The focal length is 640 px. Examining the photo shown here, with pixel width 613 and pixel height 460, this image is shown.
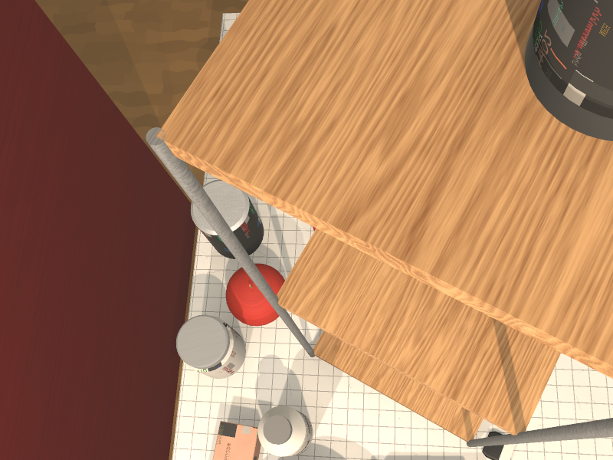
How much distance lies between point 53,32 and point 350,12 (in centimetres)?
96.5

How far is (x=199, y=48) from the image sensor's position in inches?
83.36

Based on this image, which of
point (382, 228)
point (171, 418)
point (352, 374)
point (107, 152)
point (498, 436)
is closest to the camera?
point (382, 228)

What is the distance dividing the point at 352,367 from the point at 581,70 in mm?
630

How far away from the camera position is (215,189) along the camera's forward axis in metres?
0.794

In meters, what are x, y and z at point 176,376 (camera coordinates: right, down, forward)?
(-0.355, 0.400, 1.753)

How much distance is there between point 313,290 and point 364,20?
302 millimetres

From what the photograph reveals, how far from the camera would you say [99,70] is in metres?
2.134

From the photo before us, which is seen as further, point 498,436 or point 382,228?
point 498,436

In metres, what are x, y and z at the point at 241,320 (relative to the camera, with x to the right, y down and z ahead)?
(-0.081, 0.113, 0.800)

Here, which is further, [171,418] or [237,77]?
[171,418]

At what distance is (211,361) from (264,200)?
514mm

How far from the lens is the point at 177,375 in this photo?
175.9cm

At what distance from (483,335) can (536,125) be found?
29.6 cm

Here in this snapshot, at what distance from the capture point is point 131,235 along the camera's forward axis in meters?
1.430

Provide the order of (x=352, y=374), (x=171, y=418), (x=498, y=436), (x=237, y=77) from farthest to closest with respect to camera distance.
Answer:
(x=171, y=418) → (x=352, y=374) → (x=498, y=436) → (x=237, y=77)

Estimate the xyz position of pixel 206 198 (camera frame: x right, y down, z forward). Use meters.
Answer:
(-0.050, -0.016, 0.317)

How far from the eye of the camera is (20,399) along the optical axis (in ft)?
3.287

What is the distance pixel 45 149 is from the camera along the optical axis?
41.99 inches

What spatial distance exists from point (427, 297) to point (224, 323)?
321 millimetres

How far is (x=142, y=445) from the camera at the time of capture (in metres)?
1.510

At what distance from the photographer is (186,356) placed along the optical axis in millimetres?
741
